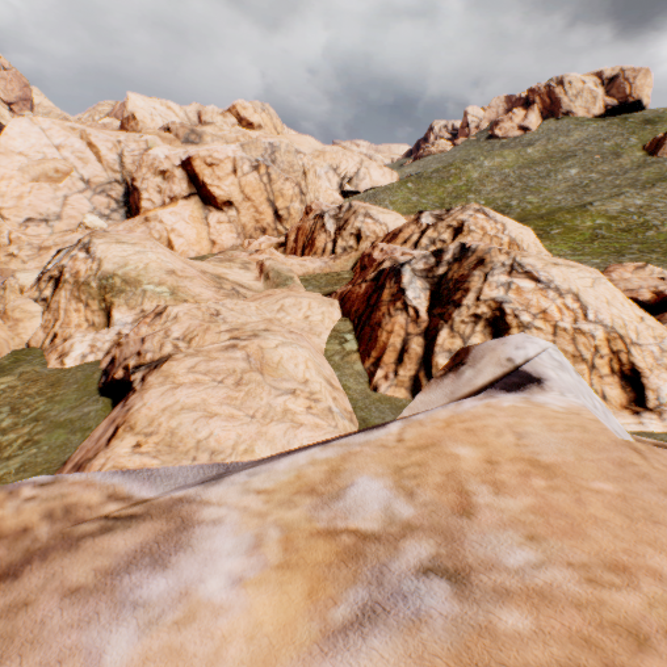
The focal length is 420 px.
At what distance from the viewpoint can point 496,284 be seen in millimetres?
17827

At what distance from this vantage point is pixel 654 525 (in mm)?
2863

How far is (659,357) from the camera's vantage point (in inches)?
627

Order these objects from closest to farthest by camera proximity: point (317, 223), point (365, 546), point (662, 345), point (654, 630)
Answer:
point (654, 630), point (365, 546), point (662, 345), point (317, 223)

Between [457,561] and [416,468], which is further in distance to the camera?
[416,468]

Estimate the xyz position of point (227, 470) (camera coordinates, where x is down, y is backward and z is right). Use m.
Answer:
(1.30, -4.18, -1.01)

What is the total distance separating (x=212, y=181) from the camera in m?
60.1

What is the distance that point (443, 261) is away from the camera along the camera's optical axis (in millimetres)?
21529

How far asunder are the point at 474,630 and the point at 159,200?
66600 mm

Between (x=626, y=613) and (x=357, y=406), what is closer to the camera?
(x=626, y=613)

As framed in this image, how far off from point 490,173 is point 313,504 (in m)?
84.6

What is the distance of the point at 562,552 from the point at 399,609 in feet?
3.64

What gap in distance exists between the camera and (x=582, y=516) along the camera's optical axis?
3.00 metres

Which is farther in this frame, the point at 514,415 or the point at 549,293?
the point at 549,293

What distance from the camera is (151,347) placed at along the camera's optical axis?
54.5 feet

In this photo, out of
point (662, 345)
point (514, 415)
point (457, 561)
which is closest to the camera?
point (457, 561)

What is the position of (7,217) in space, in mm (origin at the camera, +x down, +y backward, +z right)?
(-15854, -55986, -43992)

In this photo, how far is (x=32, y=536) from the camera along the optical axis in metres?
3.27

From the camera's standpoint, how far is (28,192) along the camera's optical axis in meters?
57.7

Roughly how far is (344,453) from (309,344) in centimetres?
1515

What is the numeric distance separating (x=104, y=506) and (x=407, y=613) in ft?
8.54

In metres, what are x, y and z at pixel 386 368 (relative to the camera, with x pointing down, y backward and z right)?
(1.47, -18.83, 2.37)

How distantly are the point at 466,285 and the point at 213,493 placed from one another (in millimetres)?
16791
